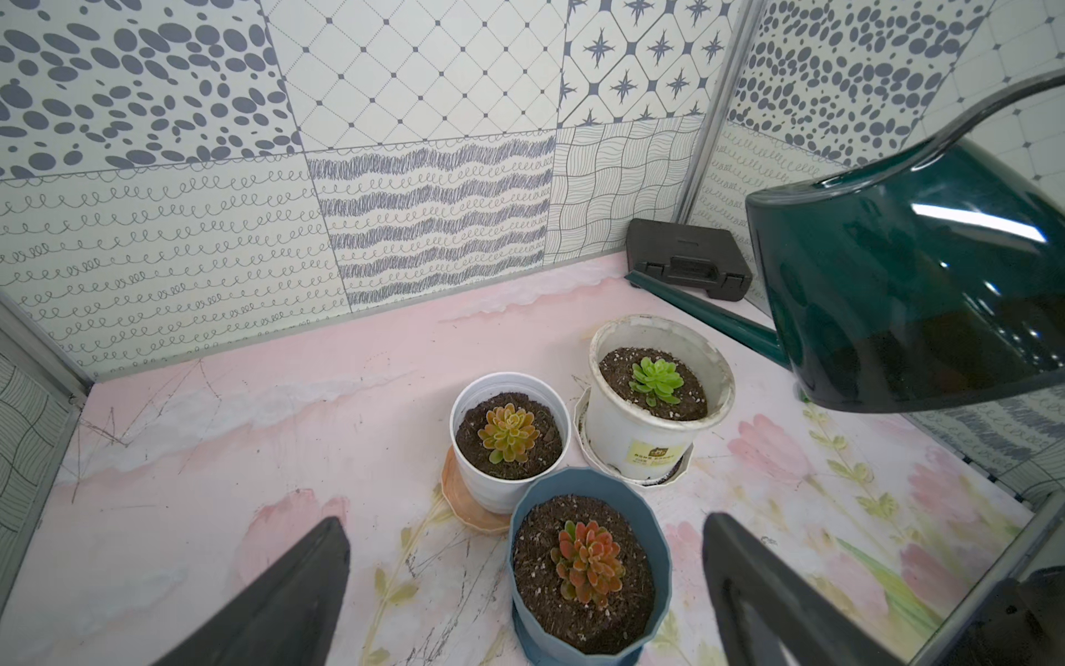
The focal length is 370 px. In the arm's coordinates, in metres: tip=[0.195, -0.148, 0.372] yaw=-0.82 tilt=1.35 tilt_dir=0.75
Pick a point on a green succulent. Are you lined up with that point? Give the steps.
Green succulent: at (656, 380)
Spot straight below the gripper: below the image
Offset right in the image ~ 0.163 m
Offset up in the image ~ 0.265 m
Image right, in the arm's axes = (cos(yaw), sin(yaw)) = (cos(-0.82), sin(-0.82)) = (0.682, -0.731)
Image up, in the arm's axes = (-sin(yaw), cos(yaw)) = (0.731, 0.682)
Move = offset right * image right + offset up * image up = 0.163 * (0.682, -0.731) + 0.265 * (0.731, 0.682) = (0.305, 0.062) m
Target = tip + move = (0.195, -0.148) + (0.305, 0.062) = (0.500, -0.086) m
Distance to move = sqrt(0.305**2 + 0.062**2) = 0.311 m
Lined up (within 0.02 m)? 0.311 >= 0.02, so no
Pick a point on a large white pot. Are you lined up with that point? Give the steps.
Large white pot: at (641, 442)
Spot straight below the gripper: below the image
Offset right in the image ~ 0.140 m
Offset up in the image ~ 0.207 m
Image right, in the arm's axes = (cos(yaw), sin(yaw)) = (cos(-0.82), sin(-0.82)) = (0.682, -0.731)
Image up, in the arm's axes = (-sin(yaw), cos(yaw)) = (0.731, 0.682)
Move = offset right * image right + offset up * image up = 0.140 * (0.682, -0.731) + 0.207 * (0.731, 0.682) = (0.247, 0.039) m
Target = tip + move = (0.195, -0.148) + (0.247, 0.039) = (0.442, -0.109) m
Distance to move = sqrt(0.247**2 + 0.039**2) = 0.250 m
Lined up (within 0.02 m)? 0.250 >= 0.02, so no
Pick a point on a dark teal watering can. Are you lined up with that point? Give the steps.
Dark teal watering can: at (911, 255)
Spot straight below the gripper: below the image
Offset right in the image ~ 0.227 m
Offset up in the image ~ 0.153 m
Image right, in the arm's axes = (cos(yaw), sin(yaw)) = (cos(-0.82), sin(-0.82)) = (0.682, -0.731)
Image up, in the arm's axes = (-sin(yaw), cos(yaw)) = (0.731, 0.682)
Move = offset right * image right + offset up * image up = 0.227 * (0.682, -0.731) + 0.153 * (0.731, 0.682) = (0.267, -0.062) m
Target = tip + move = (0.195, -0.148) + (0.267, -0.062) = (0.462, -0.210) m
Distance to move = sqrt(0.267**2 + (-0.062)**2) = 0.274 m
Lined up (within 0.02 m)? 0.274 >= 0.02, so no
